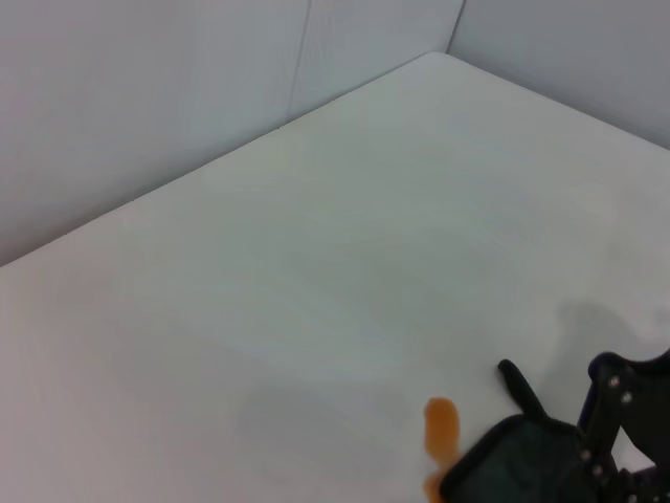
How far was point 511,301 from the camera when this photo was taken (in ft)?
1.68

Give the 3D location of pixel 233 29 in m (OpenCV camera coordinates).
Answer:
(-0.074, -0.177, 0.505)

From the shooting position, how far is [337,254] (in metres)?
0.51

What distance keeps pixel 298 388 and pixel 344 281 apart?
0.11 metres

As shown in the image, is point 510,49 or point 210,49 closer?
point 210,49

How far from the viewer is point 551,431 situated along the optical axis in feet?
1.29

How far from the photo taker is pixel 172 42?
45.7cm

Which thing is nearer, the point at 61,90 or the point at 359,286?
the point at 61,90

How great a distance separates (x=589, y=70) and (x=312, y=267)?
0.56 meters

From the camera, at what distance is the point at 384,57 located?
77.1 centimetres

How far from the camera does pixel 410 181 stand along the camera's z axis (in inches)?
24.40

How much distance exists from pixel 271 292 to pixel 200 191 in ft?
0.42

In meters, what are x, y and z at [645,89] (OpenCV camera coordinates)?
(0.401, -0.209, 0.815)

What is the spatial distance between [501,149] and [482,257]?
21.7 cm

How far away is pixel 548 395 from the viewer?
0.44 meters

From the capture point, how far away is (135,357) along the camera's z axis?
0.39 meters

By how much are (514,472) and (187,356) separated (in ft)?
0.68

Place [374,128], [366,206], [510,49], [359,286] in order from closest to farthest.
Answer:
[359,286] < [366,206] < [374,128] < [510,49]

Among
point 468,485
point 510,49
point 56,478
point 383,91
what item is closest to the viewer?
point 56,478

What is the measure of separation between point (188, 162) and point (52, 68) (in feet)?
0.58

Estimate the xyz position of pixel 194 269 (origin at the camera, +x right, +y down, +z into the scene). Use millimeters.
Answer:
(-97, 11, 460)

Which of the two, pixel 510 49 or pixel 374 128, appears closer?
pixel 374 128

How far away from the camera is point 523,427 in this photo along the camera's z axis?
399 mm
